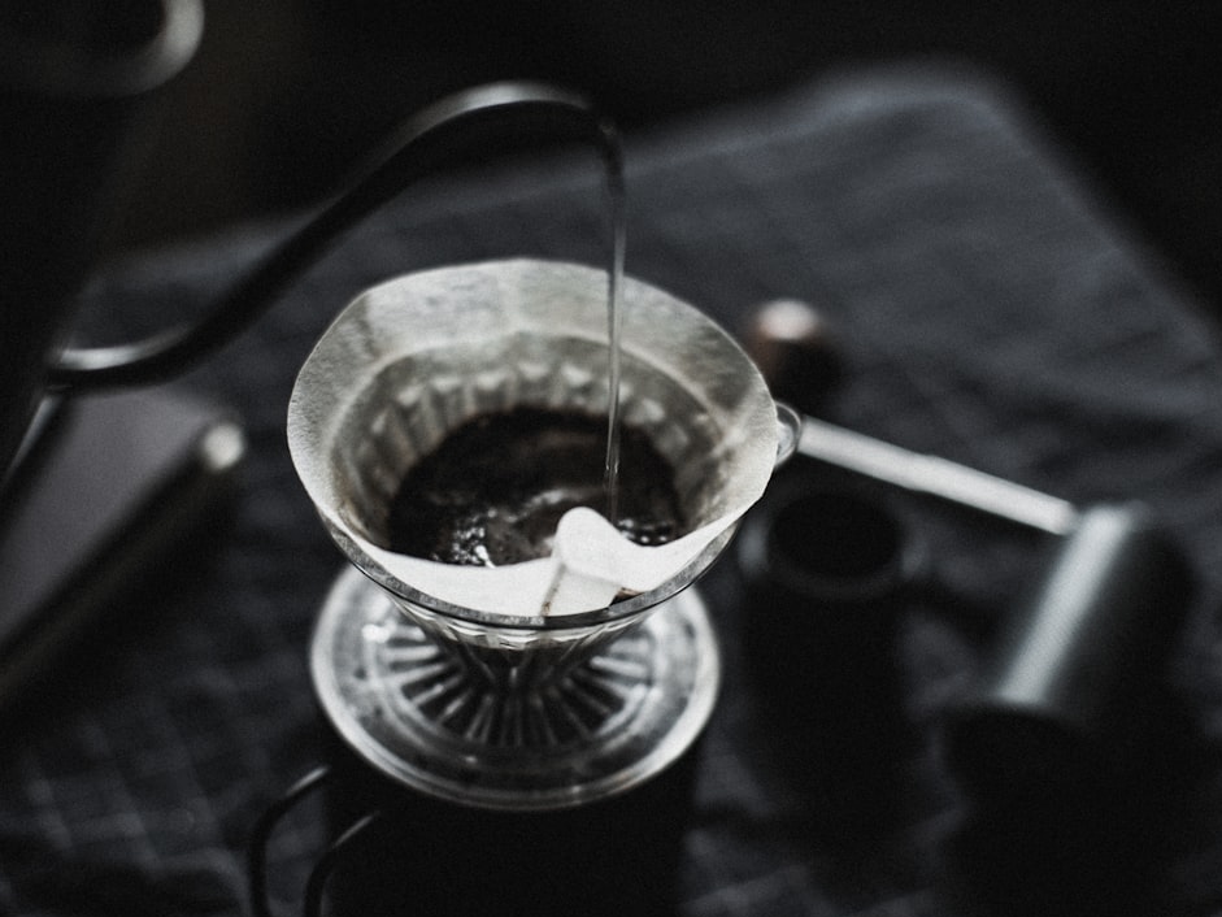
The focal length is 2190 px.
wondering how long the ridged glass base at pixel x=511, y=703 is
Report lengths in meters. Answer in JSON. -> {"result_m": 0.095}
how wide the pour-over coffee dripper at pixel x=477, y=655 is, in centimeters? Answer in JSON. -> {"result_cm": 13.1}
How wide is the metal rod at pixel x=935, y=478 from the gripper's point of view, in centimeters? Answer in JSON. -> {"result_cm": 1.1}
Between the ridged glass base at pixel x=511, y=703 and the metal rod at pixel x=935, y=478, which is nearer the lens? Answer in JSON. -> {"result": "ridged glass base"}
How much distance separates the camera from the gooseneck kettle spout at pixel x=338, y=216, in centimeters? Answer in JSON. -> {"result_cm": 53.9}
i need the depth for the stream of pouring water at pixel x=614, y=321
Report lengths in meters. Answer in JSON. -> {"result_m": 0.528}
